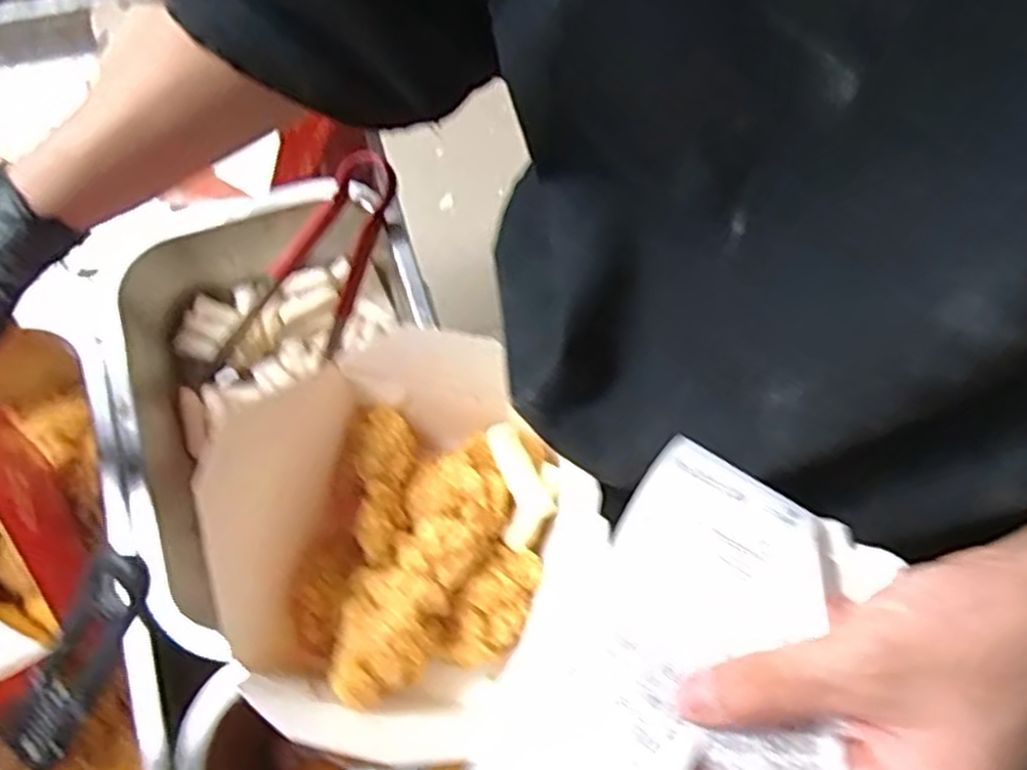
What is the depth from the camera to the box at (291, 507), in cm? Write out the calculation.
Opposite edges: (398, 328), (398, 768)
Physical size across the line of sight ≈ 23.1 cm
Apparent size = 768 − 328 = 440 px
Focal length ≈ 800 px
Distance from the camera = focal length × physical size ÷ apparent size = 800 × 23.1 ÷ 440 = 42.0 cm
